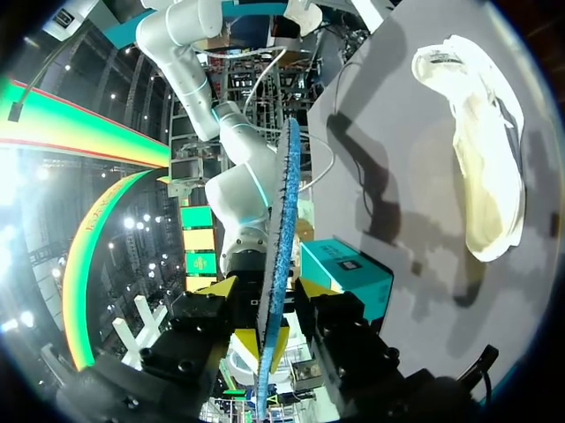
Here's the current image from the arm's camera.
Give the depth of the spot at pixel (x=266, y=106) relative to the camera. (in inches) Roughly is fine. 88 in
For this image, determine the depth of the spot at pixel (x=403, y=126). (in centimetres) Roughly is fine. 29 cm
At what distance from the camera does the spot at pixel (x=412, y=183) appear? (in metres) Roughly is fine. 0.30 m
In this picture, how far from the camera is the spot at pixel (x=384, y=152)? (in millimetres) 374 mm
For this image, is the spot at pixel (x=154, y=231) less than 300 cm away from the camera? No
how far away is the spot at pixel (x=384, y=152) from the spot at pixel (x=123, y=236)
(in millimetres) 5934 mm
